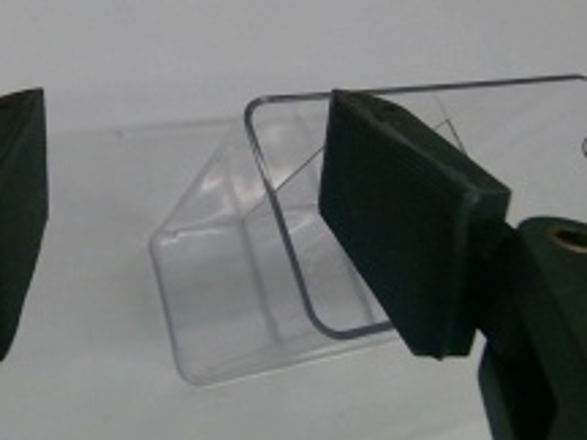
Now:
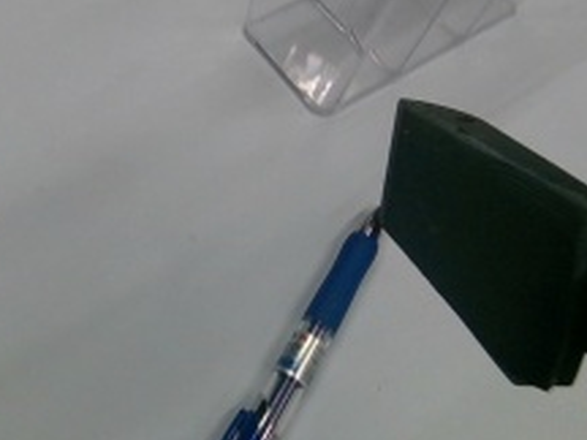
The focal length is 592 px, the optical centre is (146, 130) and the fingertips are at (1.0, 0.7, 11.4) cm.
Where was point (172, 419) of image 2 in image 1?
out of view
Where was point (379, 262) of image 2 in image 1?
out of view
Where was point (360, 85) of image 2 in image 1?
[241, 359]
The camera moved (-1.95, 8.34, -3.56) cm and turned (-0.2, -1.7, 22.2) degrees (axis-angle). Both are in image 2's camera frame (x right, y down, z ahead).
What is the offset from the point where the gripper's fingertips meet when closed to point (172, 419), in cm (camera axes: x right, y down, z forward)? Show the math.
Same point in image 1: out of view, so can't triangulate
Estimated depth ≈ 19.0 cm
Right of the camera = (x - centre x) · depth / focal length = (172 - 146) · 19.0 / 592 = 0.8 cm
Down from the camera = (y - centre y) · depth / focal length = (419 - 130) · 19.0 / 592 = 9.3 cm
From the fingertips = (right, down, depth) - fingertips = (0.8, 9.3, 19.0) - (1.0, 0.7, 11.4) = (-0.2, 8.6, 7.6) cm
Is that point where the fingertips would close? no
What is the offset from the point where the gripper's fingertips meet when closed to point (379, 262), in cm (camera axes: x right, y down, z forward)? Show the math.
Same point in image 1: out of view, so can't triangulate
Estimated depth ≈ 21.9 cm
Right of the camera = (x - centre x) · depth / focal length = (379 - 146) · 21.9 / 592 = 8.6 cm
Down from the camera = (y - centre y) · depth / focal length = (262 - 130) · 21.9 / 592 = 4.9 cm
From the fingertips = (right, down, depth) - fingertips = (8.6, 4.9, 21.9) - (1.0, 0.7, 11.4) = (7.6, 4.2, 10.5) cm
Is that point where the fingertips would close? no
